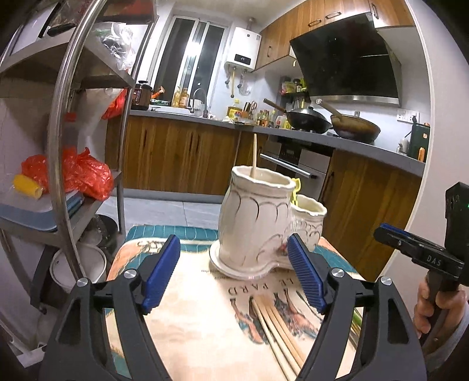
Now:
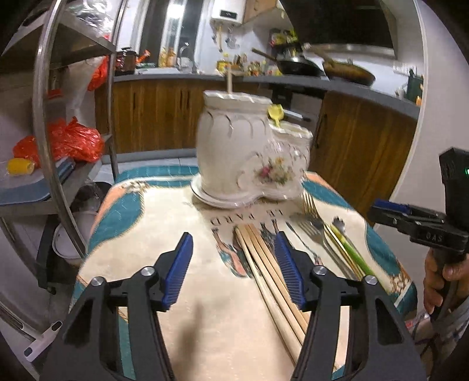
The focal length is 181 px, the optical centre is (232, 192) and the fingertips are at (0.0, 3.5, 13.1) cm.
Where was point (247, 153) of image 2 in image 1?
[270, 234]
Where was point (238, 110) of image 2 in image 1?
[265, 194]
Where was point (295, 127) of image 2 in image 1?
[310, 203]
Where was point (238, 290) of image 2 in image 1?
[255, 355]
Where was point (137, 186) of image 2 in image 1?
[154, 247]
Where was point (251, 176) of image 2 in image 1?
[270, 253]
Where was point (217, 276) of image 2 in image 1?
[236, 343]
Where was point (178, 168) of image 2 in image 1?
[194, 230]
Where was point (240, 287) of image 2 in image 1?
[257, 352]
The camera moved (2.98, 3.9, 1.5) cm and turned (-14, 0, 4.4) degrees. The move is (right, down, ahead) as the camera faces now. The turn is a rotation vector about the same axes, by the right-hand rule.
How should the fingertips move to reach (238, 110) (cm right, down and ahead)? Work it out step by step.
In image 1: (265, 194)
Lens distortion: too large to triangulate
Estimated depth ~ 17.7 cm
Right of the camera ~ 0.6 cm
Down from the camera ~ -8.7 cm
From the fingertips = (right, down, depth) - fingertips = (0.6, -8.7, 17.7) - (0.0, 3.5, 13.1) = (0.6, -12.2, 4.6) cm
Would the fingertips close on that exact spot? no
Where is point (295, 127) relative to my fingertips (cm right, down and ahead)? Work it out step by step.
In image 1: (310, 203)
Lens distortion: too large to triangulate
Estimated depth ~ 27.1 cm
Right of the camera ~ 10.2 cm
Down from the camera ~ -10.6 cm
From the fingertips = (right, down, depth) - fingertips = (10.2, -10.6, 27.1) - (0.0, 3.5, 13.1) = (10.2, -14.1, 14.0) cm
Would the fingertips close on that exact spot? no
